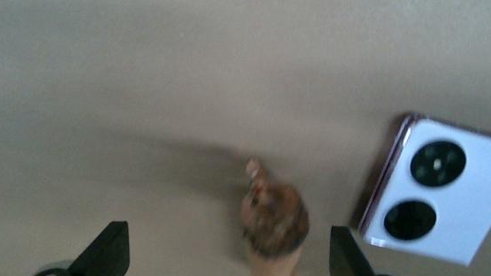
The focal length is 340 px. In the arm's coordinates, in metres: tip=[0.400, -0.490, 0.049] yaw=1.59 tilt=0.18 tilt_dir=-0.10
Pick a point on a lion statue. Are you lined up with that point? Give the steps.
Lion statue: pixel (273, 232)
Where the gripper would land: (237, 192)
Error right in the image: about 0.021 m
Error up in the image: about 0.003 m
Image right, in the arm's axes = (cos(yaw), sin(yaw)) = (cos(1.59), sin(1.59)) = (-0.019, 1.000)
Image up, in the arm's axes = (-sin(yaw), cos(yaw)) = (-1.000, -0.019)
Move = error right * image right + error up * image up = 0.021 * (-0.019, 1.000) + 0.003 * (-1.000, -0.019) = (-0.003, 0.021) m
Target = tip + move = (0.400, -0.490) + (-0.003, 0.021) = (0.397, -0.469) m
Distance to move = sqrt((-0.003)^2 + 0.021^2) = 0.021 m
Lined up (within 0.02 m)? 0.021 >= 0.02, so no
